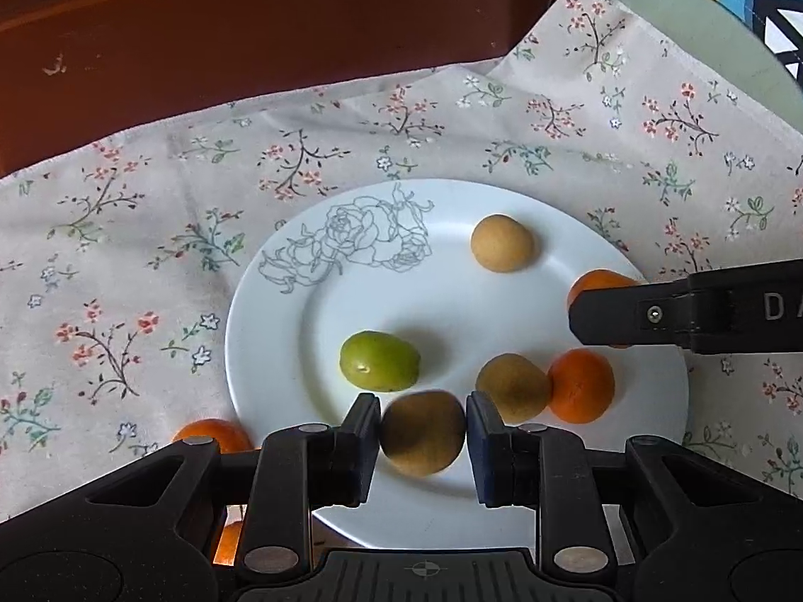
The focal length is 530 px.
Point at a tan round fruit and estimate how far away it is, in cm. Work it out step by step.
Location: (501, 243)
Edges: (475, 227), (530, 264)
Size in pixels = √((530 − 475)² + (264 − 227)²) = 66 px
Actual size ≈ 3.3 cm
Distance from the camera = focal length × actual size / size in pixels = 530 × 3.3 / 66 = 26.5 cm
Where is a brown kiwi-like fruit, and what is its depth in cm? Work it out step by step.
Location: (423, 432)
Edges: (416, 392), (429, 475)
Size in pixels = √((429 − 416)² + (475 − 392)²) = 84 px
Actual size ≈ 2.3 cm
Distance from the camera = focal length × actual size / size in pixels = 530 × 2.3 / 84 = 14.5 cm
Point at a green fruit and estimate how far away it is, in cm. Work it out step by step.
Location: (379, 360)
Edges: (338, 359), (419, 365)
Size in pixels = √((419 − 338)² + (365 − 359)²) = 81 px
Actual size ≈ 3.1 cm
Distance from the camera = focal length × actual size / size in pixels = 530 × 3.1 / 81 = 20.3 cm
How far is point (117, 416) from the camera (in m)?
0.185
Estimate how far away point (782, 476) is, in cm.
20.1
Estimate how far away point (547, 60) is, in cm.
38.7
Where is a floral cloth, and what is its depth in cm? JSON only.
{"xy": [73, 250], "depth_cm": 23.4}
